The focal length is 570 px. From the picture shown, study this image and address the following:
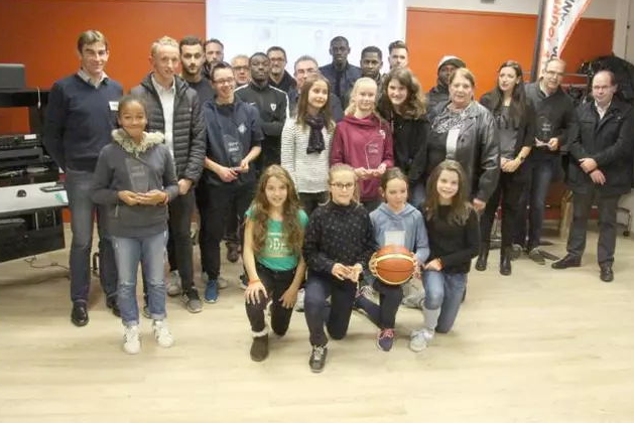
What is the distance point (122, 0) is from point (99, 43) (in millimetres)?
2513

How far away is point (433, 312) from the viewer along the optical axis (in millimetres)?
3258

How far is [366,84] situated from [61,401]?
233 cm

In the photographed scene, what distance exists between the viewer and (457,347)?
3.28 metres

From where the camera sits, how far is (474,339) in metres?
3.38

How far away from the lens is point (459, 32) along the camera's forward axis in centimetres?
586

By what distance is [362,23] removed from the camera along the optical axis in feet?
18.6

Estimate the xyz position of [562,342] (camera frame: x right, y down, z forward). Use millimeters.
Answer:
(1457, 779, 3354)

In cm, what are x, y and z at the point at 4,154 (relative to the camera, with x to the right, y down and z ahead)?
(-257, -47, 473)

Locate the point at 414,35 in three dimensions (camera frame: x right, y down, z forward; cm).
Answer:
(101, -181, 580)

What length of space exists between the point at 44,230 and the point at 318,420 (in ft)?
9.55

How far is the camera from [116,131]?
300 cm

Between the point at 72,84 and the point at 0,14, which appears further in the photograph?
the point at 0,14

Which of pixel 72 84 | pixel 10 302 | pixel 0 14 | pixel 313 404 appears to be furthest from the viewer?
pixel 0 14

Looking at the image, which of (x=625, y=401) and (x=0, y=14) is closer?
(x=625, y=401)

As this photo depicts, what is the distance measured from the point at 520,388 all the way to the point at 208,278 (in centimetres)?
212

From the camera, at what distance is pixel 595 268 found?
4.72 metres

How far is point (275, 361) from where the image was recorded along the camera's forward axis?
307 centimetres

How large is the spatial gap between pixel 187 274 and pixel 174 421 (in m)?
1.29

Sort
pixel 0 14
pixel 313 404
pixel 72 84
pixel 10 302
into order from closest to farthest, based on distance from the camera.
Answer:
pixel 313 404 → pixel 72 84 → pixel 10 302 → pixel 0 14

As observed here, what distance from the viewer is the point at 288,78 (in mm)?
4890

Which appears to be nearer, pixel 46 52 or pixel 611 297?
pixel 611 297

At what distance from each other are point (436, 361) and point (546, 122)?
2.58 metres
